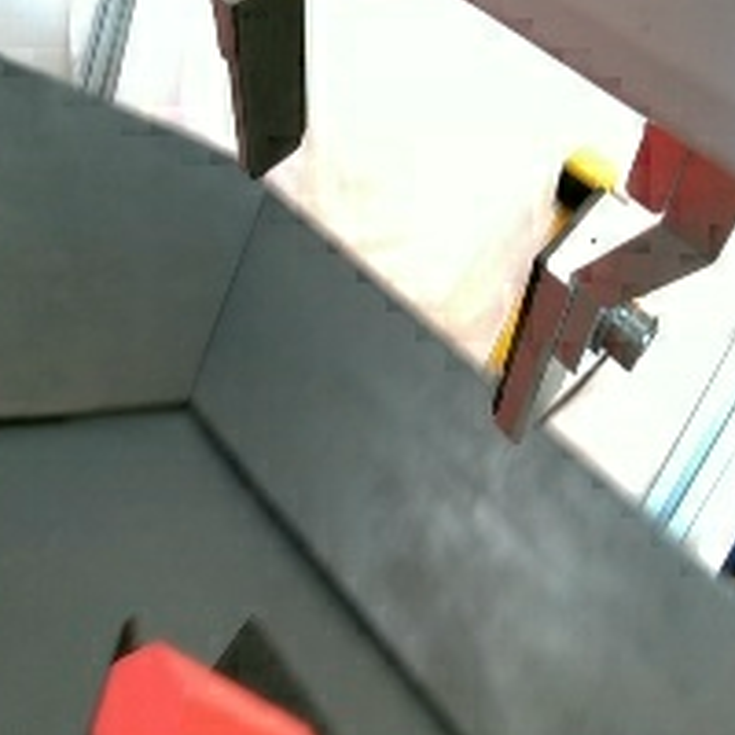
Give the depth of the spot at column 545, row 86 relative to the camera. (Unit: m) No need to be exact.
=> 0.59 m
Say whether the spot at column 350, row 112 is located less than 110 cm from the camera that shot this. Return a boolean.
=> True
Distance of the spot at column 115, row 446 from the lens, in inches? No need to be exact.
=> 18 in
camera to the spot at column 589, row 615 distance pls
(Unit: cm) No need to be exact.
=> 44 cm
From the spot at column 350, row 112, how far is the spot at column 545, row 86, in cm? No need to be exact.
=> 23 cm
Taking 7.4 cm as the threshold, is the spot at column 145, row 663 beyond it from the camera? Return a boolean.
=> True
